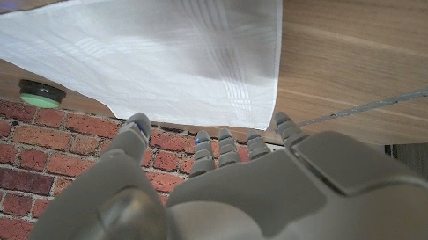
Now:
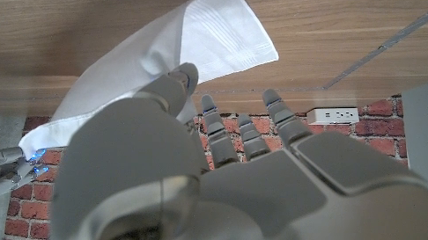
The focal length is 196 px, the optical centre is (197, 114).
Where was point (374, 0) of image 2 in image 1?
[338, 77]
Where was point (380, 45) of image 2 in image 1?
[333, 113]
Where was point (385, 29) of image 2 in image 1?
[340, 103]
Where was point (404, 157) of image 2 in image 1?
hidden
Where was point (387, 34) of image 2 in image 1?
[342, 107]
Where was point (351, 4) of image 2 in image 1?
[314, 74]
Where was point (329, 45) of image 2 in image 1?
[285, 101]
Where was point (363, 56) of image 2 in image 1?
[315, 117]
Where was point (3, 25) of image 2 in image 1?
out of view
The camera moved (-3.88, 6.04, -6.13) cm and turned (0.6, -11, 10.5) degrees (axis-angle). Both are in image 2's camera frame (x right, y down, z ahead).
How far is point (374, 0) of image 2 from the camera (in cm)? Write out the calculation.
Same point in image 1: (338, 77)
Lens distortion: small, but non-square pixels can throw off triangulation
Depth by eye ≈ 22.5 cm
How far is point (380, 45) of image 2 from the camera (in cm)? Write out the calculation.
Same point in image 1: (333, 113)
Lens distortion: small, but non-square pixels can throw off triangulation
Depth by eye ≈ 31.1 cm
